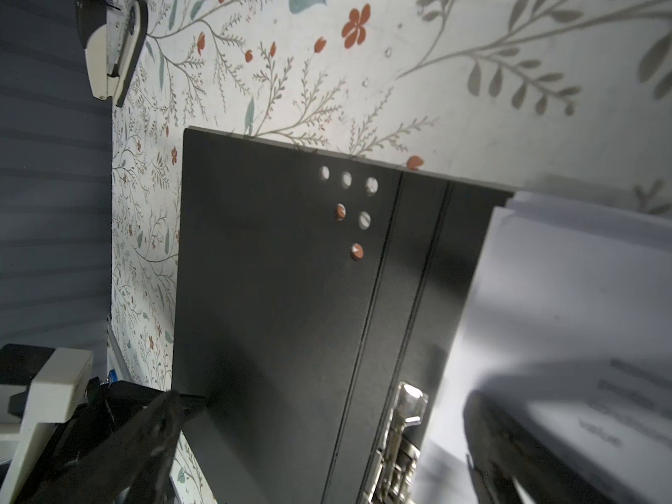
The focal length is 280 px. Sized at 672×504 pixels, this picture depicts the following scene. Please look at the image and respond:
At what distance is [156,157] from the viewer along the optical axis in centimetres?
32.0

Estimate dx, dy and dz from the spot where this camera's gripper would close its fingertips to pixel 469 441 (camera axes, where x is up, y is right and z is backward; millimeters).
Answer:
(-11, 50, -3)

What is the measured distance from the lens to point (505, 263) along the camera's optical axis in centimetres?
9.7

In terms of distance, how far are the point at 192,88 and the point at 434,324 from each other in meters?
0.270

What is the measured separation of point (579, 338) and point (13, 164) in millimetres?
689

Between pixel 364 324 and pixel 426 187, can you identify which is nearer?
pixel 426 187

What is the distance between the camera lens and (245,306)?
0.206 metres

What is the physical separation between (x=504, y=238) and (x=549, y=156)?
0.085 ft

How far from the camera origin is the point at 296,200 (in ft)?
0.533

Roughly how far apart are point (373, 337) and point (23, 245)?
648mm

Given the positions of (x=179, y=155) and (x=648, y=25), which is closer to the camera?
(x=648, y=25)

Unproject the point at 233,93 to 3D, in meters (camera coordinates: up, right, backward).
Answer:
(0.109, -0.076, -0.202)

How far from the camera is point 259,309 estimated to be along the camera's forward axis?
0.641ft

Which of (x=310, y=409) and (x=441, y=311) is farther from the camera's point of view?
(x=310, y=409)

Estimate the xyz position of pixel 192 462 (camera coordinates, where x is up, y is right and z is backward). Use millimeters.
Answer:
(-215, -157, -307)

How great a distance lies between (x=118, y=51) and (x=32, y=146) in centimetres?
24.7

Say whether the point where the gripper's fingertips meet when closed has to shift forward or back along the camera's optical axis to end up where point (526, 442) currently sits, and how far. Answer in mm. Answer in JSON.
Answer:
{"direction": "back", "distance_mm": 21}

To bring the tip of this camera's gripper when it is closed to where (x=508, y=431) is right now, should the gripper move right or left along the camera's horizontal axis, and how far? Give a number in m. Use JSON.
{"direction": "right", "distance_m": 0.052}

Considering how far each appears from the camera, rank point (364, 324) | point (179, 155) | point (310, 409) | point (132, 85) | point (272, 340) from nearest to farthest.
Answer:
1. point (364, 324)
2. point (310, 409)
3. point (272, 340)
4. point (179, 155)
5. point (132, 85)

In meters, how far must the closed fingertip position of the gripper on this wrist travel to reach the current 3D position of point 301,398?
0.083

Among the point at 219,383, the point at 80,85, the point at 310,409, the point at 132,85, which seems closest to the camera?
the point at 310,409

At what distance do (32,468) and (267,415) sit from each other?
0.504 ft

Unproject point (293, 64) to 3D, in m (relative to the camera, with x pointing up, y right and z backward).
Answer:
(0.101, -0.025, -0.159)

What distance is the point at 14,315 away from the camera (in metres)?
0.486

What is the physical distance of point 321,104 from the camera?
14.7 centimetres

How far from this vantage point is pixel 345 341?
0.473ft

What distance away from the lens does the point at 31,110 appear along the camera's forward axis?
0.415 meters
